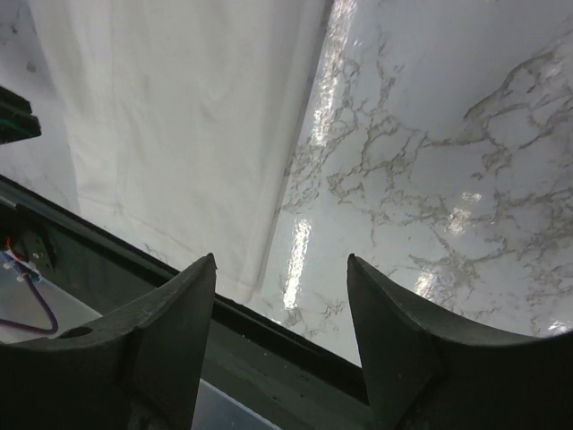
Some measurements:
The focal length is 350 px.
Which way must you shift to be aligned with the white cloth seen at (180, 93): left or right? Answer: left
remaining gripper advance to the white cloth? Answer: Something like 0.105 m.
